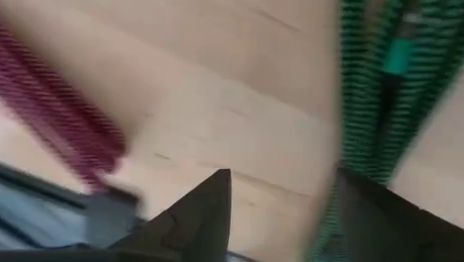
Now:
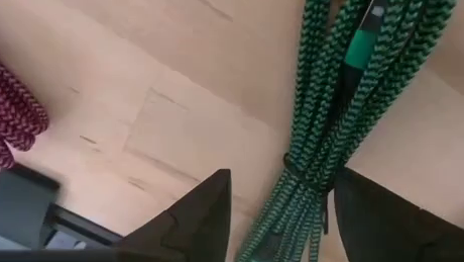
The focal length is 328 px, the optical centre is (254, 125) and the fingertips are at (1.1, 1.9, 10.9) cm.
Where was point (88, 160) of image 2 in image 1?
[163, 175]
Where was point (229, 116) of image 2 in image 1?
[293, 122]
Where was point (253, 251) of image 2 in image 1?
[321, 251]
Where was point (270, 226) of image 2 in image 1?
[332, 229]
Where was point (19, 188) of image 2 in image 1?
[106, 205]
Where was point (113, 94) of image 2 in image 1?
[181, 112]
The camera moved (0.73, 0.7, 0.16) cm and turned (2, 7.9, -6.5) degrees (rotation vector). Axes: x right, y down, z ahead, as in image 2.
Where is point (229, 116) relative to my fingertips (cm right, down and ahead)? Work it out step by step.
Match in image 1: (293, 122)
Lens distortion: small
Corrected for the turn = (293, 122) rotated by (-2, -7.9, 6.5) degrees = (247, 135)
Parallax in y = 135 - 116 = 19 px
Pixels from centre = 135 - 125 = 10 px
Depth = (focal length * move down - pixels from centre * move ahead) / parallax = (328 * 0.7 - 10 * 0.16) / 19 = (229.6 - 1.6) / 19 = 228 / 19 = 12.0 cm
Right of the camera = (x - centre x) * depth / focal length = (229 - 254) * 12.0 / 328 = -0.9 cm
Down from the camera = (y - centre y) * depth / focal length = (116 - 125) * 12.0 / 328 = -0.3 cm
Offset = (right, down, depth) - fingertips = (-0.9, -0.3, 12.0) - (1.1, 1.9, 10.9) = (-2.0, -2.2, 1.1) cm
Is that point where the fingertips would close? no
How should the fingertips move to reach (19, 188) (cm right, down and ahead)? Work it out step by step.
Match in image 1: (106, 205)
Lens distortion: small, but the point shifts too little to triangulate reliably
Depth by eye ≈ 15.3 cm
Right of the camera ≈ -11.1 cm
Down from the camera ≈ 3.0 cm
Offset = (right, down, depth) - fingertips = (-11.1, 3.0, 15.3) - (1.1, 1.9, 10.9) = (-12.2, 1.1, 4.4) cm
Is that point where the fingertips would close? no
